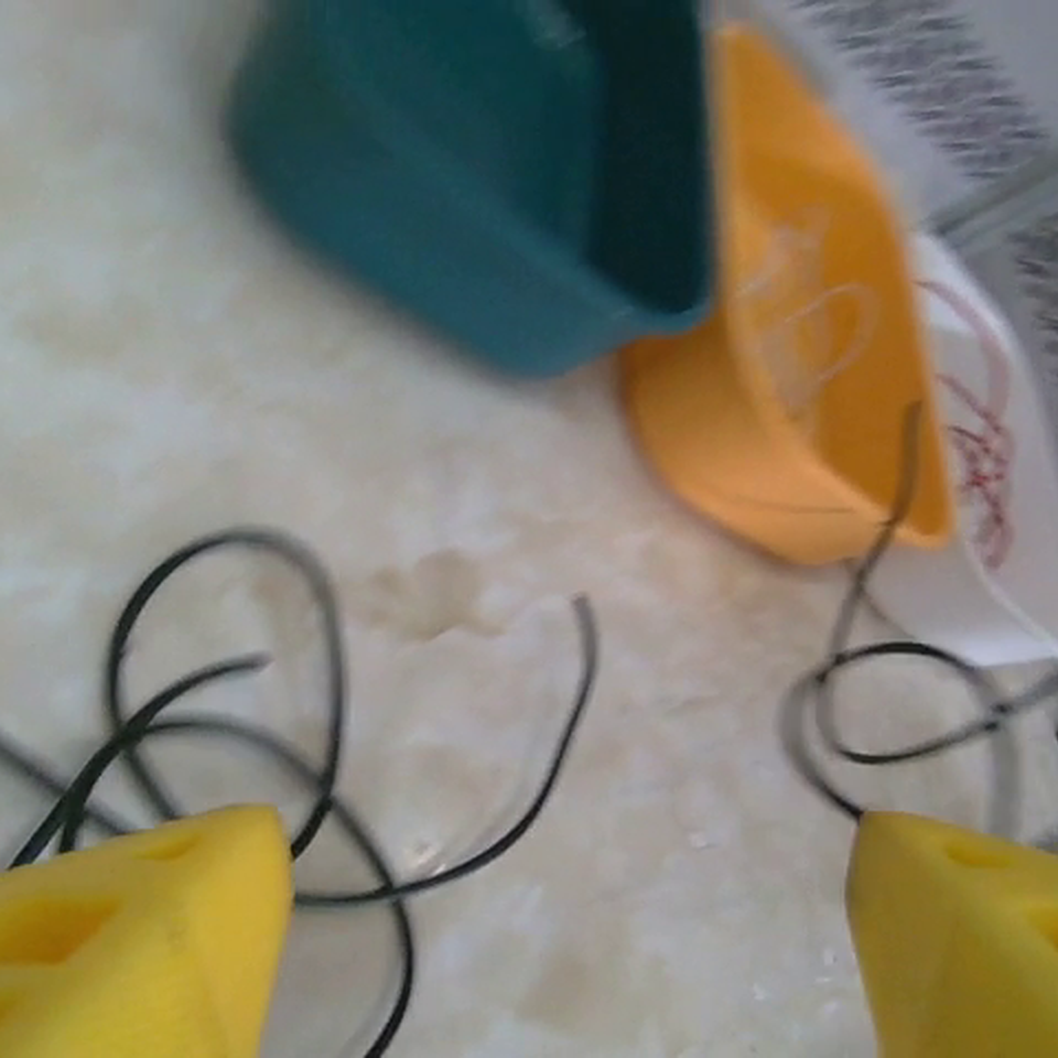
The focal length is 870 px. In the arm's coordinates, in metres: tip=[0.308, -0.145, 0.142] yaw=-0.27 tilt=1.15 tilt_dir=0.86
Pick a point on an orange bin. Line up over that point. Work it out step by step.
Orange bin: pixel (765, 413)
Spot straight below the gripper: (129, 928)
Gap right in the picture ≈ 0.143 m
Gap up in the picture ≈ 0.167 m
Picture right, in the arm's axes = (cos(yaw), sin(yaw)) = (cos(-0.27), sin(-0.27)) = (0.964, -0.267)
Picture up, in the arm's axes = (-sin(yaw), cos(yaw)) = (0.267, 0.964)
Move = gap right · picture right + gap up · picture up = 0.143 · (0.964, -0.267) + 0.167 · (0.267, 0.964) = (0.182, 0.123) m
Goal = tip + move = (0.308, -0.145) + (0.182, 0.123) = (0.490, -0.022) m
Distance to move = √(0.182² + 0.123²) = 0.220 m
Lined up before moving (within 0.02 m)? 0.220 ≥ 0.02, so no
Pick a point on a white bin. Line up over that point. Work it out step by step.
White bin: pixel (1001, 596)
Spot straight below the gripper: (129, 928)
Gap right in the picture ≈ 0.322 m
Gap up in the picture ≈ 0.159 m
Picture right, in the arm's axes = (cos(yaw), sin(yaw)) = (cos(-0.27), sin(-0.27)) = (0.964, -0.267)
Picture up, in the arm's axes = (-sin(yaw), cos(yaw)) = (0.267, 0.964)
Move = gap right · picture right + gap up · picture up = 0.322 · (0.964, -0.267) + 0.159 · (0.267, 0.964) = (0.353, 0.067) m
Goal = tip + move = (0.308, -0.145) + (0.353, 0.067) = (0.661, -0.078) m
Distance to move = √(0.353² + 0.067²) = 0.359 m
Lined up before moving (within 0.02 m)? 0.359 ≥ 0.02, so no
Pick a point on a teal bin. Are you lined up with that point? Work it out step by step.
Teal bin: pixel (492, 159)
Spot straight below the gripper: (129, 928)
Gap right in the picture ≈ 0.062 m
Gap up in the picture ≈ 0.281 m
Picture right, in the arm's axes = (cos(yaw), sin(yaw)) = (cos(-0.27), sin(-0.27)) = (0.964, -0.267)
Picture up, in the arm's axes = (-sin(yaw), cos(yaw)) = (0.267, 0.964)
Move = gap right · picture right + gap up · picture up = 0.062 · (0.964, -0.267) + 0.281 · (0.267, 0.964) = (0.135, 0.254) m
Goal = tip + move = (0.308, -0.145) + (0.135, 0.254) = (0.443, 0.109) m
Distance to move = √(0.135² + 0.254²) = 0.288 m
Lined up (within 0.02 m)? 0.288 ≥ 0.02, so no
